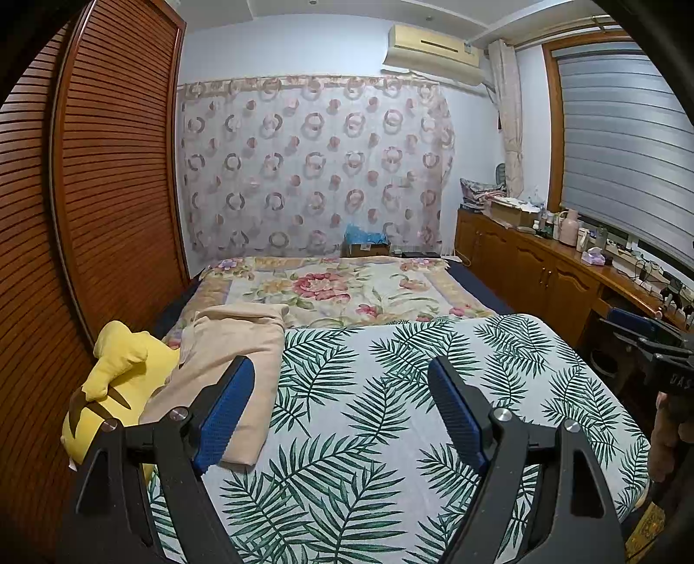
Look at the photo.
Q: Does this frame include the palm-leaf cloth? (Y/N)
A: Y.
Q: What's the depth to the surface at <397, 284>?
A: 48.1 inches.
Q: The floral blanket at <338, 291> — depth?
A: 45.3 inches.
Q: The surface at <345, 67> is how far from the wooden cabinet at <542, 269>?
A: 77.4 inches.
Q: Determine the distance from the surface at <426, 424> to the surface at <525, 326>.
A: 12.9 inches.
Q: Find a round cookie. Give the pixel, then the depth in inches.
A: There isn't a round cookie in this view.
